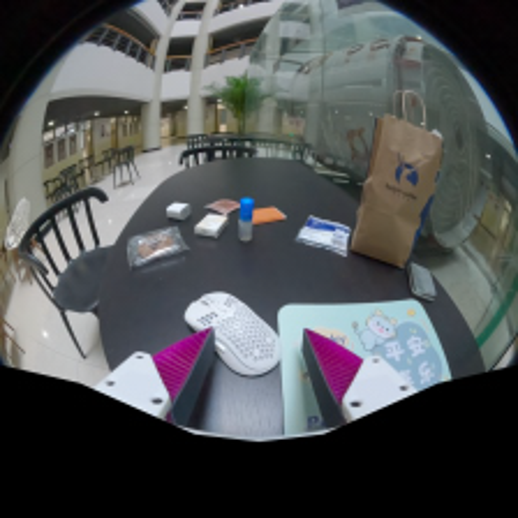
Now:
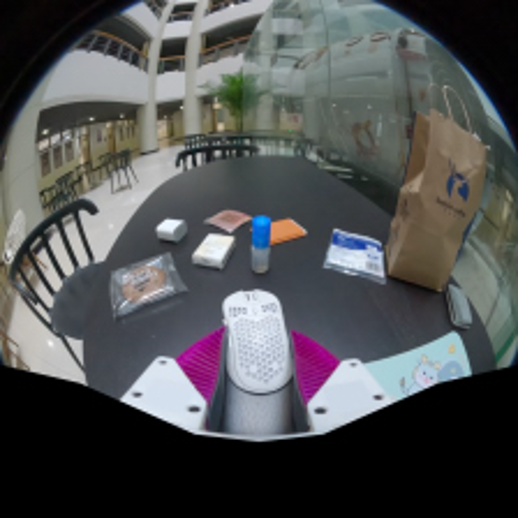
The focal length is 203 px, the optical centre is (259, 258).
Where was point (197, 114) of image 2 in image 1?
[201, 114]
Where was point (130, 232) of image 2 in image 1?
[143, 213]
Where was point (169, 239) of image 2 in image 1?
[177, 217]
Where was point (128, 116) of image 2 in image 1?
[132, 113]
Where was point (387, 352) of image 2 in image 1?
[341, 300]
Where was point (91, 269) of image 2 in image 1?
[97, 252]
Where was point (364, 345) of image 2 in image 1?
[320, 293]
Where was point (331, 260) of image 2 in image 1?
[302, 236]
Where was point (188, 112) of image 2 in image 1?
[192, 111]
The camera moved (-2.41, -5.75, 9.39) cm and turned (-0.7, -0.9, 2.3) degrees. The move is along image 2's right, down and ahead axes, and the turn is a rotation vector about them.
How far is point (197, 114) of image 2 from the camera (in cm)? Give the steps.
Match in image 1: (201, 114)
Lens distortion: too large to triangulate
Depth ~ 529.8 cm
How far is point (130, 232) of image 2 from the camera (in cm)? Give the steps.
Match in image 1: (143, 213)
Lens distortion: too large to triangulate
Depth ~ 39.2 cm
